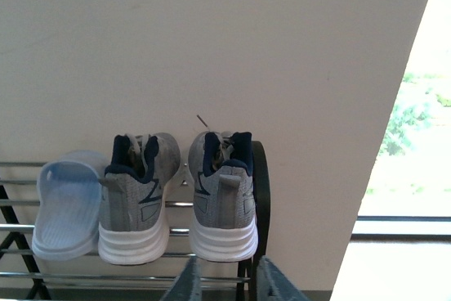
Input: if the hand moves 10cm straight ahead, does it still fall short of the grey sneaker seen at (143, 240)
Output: yes
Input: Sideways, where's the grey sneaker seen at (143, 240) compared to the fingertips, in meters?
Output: 0.072m left
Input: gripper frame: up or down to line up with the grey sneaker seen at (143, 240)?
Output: down
